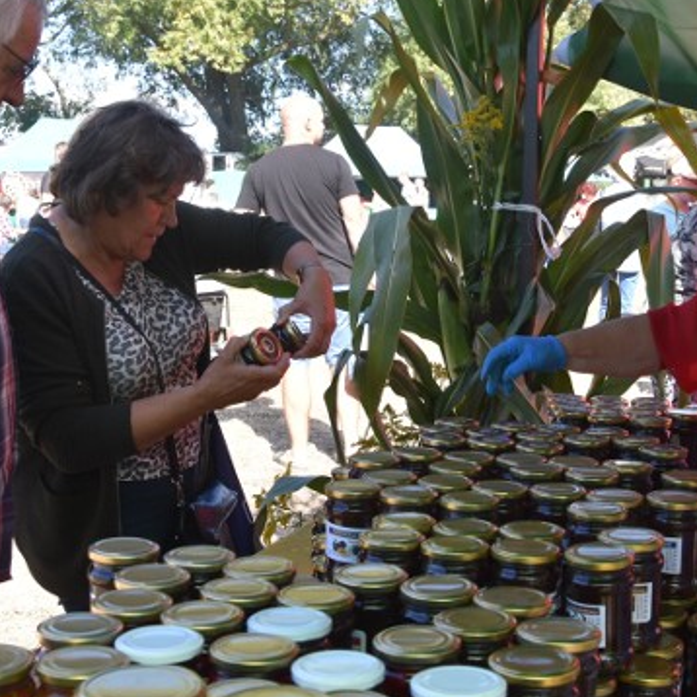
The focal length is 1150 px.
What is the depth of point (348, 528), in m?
1.887
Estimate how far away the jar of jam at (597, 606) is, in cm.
151.0
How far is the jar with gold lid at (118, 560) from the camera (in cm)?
170.6
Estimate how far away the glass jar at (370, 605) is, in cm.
150.0
